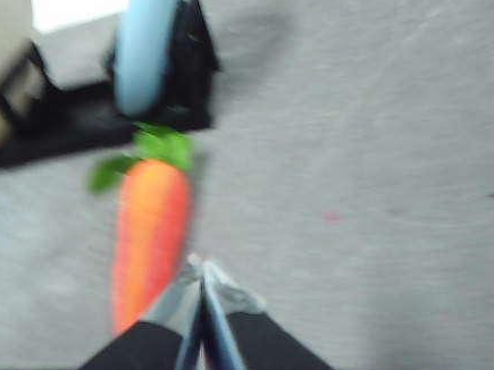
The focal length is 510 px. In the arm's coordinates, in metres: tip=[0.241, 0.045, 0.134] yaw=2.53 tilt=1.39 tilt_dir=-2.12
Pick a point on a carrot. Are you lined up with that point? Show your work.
Carrot: pixel (150, 233)
Spot straight below the gripper: below the picture
Error right in the picture ≈ -0.058 m
Error up in the picture ≈ 0.139 m
Picture right, in the arm's axes = (cos(yaw), sin(yaw)) = (cos(2.53), sin(2.53)) = (-0.819, 0.574)
Picture up, in the arm's axes = (-sin(yaw), cos(yaw)) = (-0.574, -0.819)
Move = error right · picture right + error up · picture up = -0.058 · (-0.819, 0.574) + 0.139 · (-0.574, -0.819) = (-0.032, -0.147) m
Goal = tip + move = (0.241, 0.045) + (-0.032, -0.147) = (0.209, -0.102) m
Distance to move = √((-0.032)² + (-0.147)²) = 0.150 m
Lined up (within 0.02 m)? 0.150 ≥ 0.02, so no
